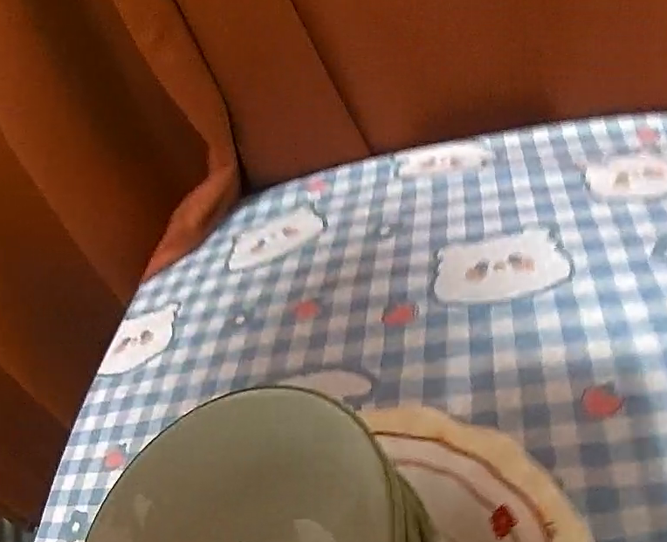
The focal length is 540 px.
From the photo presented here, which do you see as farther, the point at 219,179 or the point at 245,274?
the point at 219,179

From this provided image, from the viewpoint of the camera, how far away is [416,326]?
35.7cm

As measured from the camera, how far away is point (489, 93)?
50.5 centimetres

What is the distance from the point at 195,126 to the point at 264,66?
0.084m

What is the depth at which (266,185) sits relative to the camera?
1.972 ft

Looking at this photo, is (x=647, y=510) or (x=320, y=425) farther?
(x=647, y=510)

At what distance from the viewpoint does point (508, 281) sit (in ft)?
1.180

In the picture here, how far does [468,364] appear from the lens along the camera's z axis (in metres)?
0.316

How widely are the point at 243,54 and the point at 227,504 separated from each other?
419mm

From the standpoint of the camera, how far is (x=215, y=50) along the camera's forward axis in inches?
18.62

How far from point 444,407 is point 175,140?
0.486 m

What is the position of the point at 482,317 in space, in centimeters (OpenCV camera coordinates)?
(9.7, 2.9, 34.2)

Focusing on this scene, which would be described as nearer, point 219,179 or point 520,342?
point 520,342

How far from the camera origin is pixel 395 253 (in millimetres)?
431

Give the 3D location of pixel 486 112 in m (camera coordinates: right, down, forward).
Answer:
(0.145, -0.167, 0.519)

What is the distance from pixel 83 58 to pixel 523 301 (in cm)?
52.3

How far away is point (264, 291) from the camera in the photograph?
458mm

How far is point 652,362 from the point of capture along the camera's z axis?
26.6 centimetres

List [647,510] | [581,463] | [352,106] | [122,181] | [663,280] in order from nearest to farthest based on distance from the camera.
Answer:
1. [647,510]
2. [581,463]
3. [663,280]
4. [352,106]
5. [122,181]

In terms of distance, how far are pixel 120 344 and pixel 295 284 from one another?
190 mm

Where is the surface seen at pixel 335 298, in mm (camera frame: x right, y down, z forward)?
(2, 21, 413)

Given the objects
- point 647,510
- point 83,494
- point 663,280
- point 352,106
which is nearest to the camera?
point 647,510

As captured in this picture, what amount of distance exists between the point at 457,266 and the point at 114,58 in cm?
45.7
